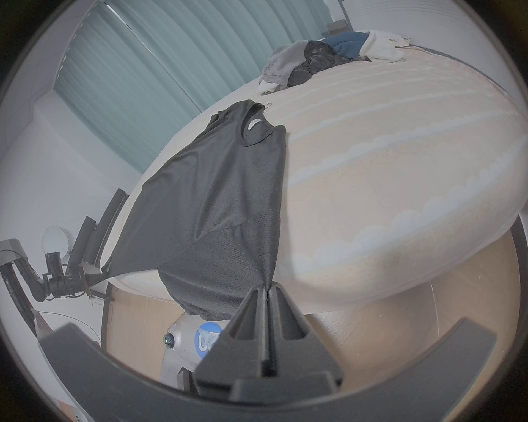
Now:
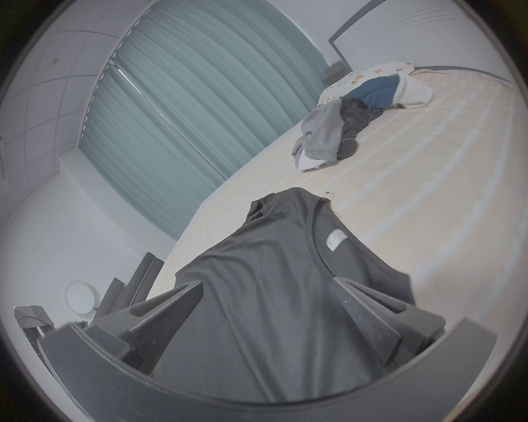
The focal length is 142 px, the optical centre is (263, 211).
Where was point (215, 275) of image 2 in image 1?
[171, 170]
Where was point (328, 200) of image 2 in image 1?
[264, 107]
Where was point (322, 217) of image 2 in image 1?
[254, 116]
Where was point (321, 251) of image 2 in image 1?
[244, 132]
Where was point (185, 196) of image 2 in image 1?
[159, 128]
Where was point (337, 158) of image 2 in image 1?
[288, 84]
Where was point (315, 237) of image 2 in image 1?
[244, 125]
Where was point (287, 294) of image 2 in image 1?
[212, 159]
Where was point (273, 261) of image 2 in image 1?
[212, 145]
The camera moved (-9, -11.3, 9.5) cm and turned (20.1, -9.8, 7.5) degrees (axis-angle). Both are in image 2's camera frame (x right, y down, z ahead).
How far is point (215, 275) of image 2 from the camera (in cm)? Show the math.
Same point in image 1: (171, 170)
Lens distortion: too large to triangulate
Depth by eye ≈ 33.6 cm
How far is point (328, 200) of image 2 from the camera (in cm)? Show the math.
Same point in image 1: (264, 107)
Lens distortion: too large to triangulate
Depth by eye ≈ 25.9 cm
